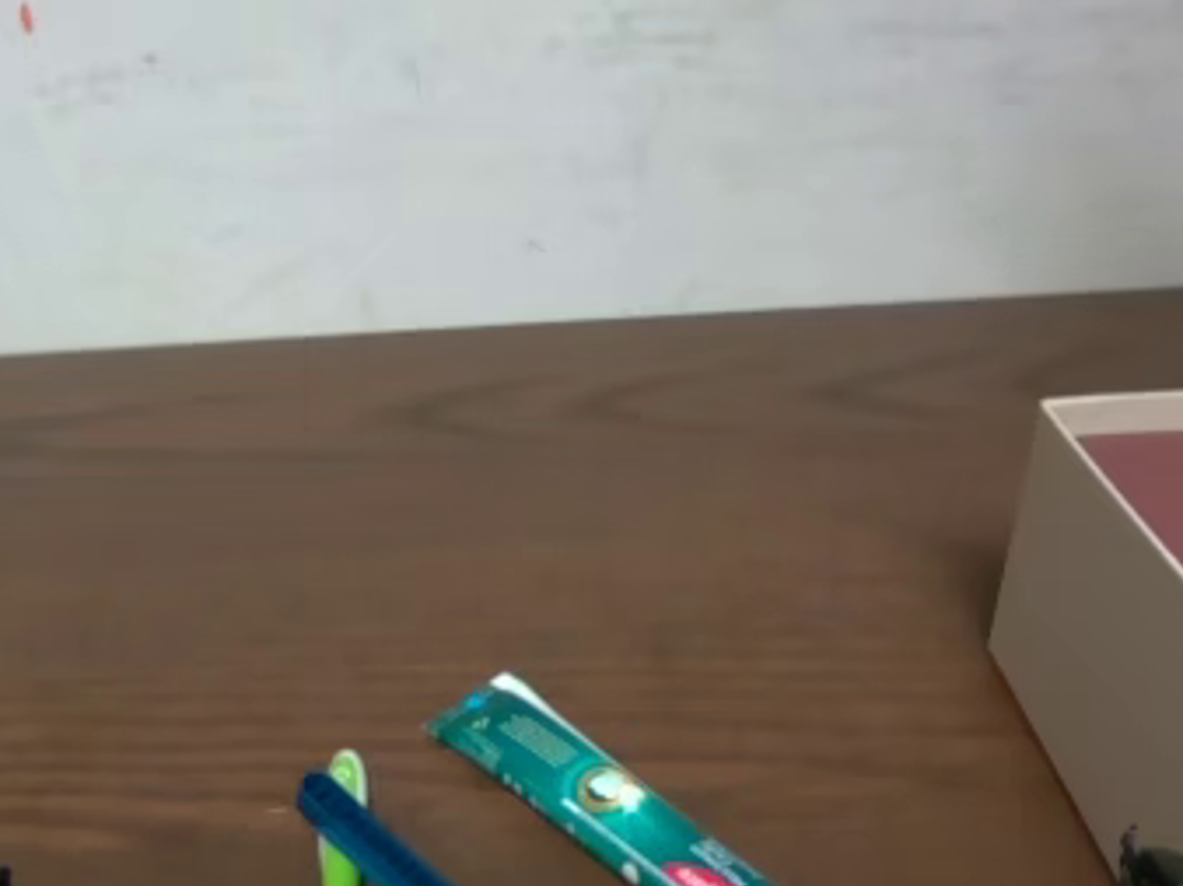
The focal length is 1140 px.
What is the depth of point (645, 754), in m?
0.340
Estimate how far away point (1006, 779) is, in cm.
32.6
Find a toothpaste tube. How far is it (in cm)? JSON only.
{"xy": [509, 733], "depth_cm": 33.0}
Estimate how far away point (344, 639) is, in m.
0.394
